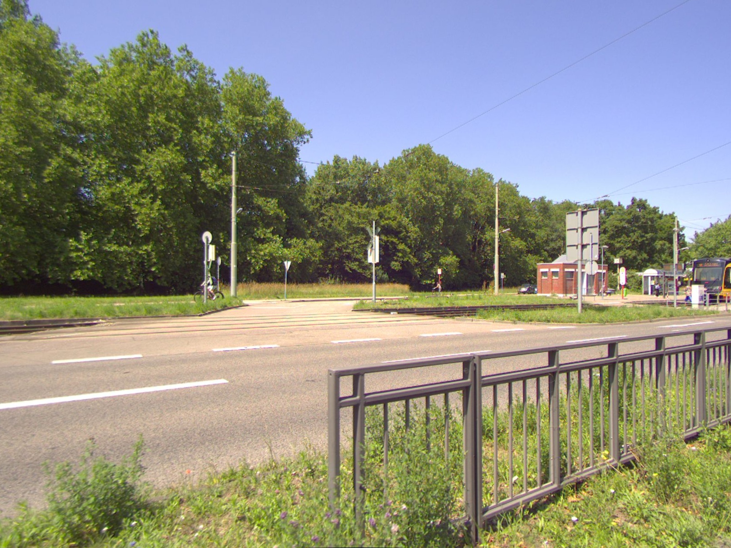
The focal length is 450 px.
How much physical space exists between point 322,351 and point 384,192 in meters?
62.7

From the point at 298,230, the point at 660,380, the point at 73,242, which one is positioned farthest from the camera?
the point at 298,230

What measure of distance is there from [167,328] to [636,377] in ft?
37.1

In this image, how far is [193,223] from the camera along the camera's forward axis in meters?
37.5

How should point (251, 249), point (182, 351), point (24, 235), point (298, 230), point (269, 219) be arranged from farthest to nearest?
1. point (298, 230)
2. point (269, 219)
3. point (251, 249)
4. point (24, 235)
5. point (182, 351)

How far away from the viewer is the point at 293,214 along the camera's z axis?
51186mm

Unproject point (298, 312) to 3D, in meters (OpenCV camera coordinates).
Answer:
(-2.78, 1.54, 18.71)

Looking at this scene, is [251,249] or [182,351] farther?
[251,249]

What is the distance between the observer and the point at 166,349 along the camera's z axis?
31.4 feet

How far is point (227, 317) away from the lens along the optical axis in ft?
52.9

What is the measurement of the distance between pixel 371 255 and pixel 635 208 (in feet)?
223

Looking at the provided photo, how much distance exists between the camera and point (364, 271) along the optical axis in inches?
2325

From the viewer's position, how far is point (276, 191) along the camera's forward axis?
49127 mm

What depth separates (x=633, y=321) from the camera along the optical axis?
59.5 ft

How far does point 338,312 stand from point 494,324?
6650 millimetres

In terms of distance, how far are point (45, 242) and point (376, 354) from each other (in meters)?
32.8

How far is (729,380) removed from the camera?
4.59 meters

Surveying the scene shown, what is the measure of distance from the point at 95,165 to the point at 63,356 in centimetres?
3019

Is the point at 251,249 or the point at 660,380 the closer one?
the point at 660,380

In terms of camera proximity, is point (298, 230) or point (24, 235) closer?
point (24, 235)

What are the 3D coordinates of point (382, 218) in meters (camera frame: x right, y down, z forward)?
(2.36, -7.41, 62.71)

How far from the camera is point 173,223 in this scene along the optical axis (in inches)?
1389

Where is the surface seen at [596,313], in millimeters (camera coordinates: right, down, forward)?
(9416, 1573, 18447)
